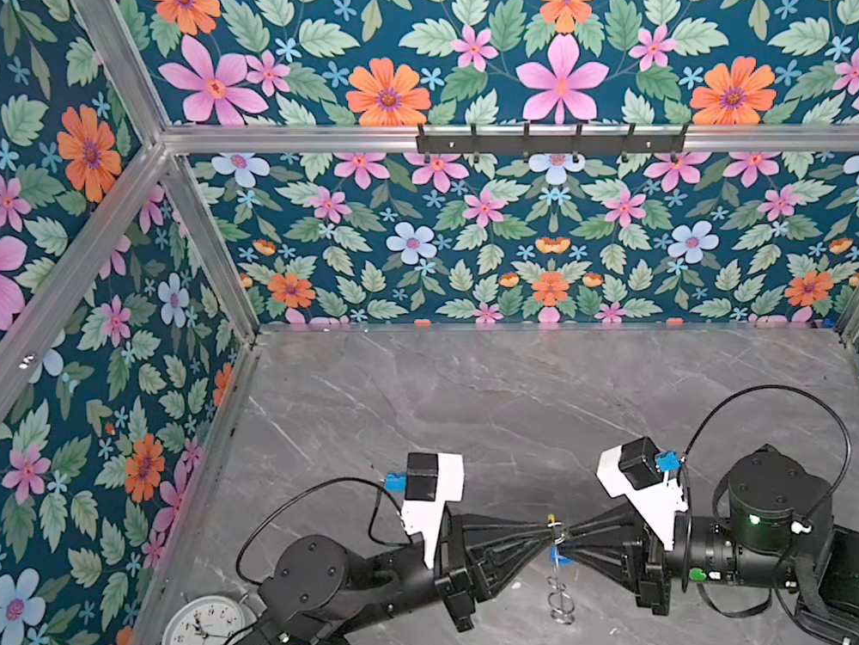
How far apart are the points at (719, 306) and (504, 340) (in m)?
0.43
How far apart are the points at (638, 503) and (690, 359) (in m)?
0.74
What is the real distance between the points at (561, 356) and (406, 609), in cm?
72.3
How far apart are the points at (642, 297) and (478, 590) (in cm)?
80.3
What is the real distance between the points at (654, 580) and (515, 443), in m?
0.57
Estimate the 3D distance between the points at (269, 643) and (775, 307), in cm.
107.2
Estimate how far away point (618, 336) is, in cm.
123.0
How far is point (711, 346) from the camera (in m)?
1.21
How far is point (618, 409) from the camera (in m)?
1.11
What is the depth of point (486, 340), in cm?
121.2
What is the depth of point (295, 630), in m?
0.48
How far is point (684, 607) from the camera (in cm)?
89.6
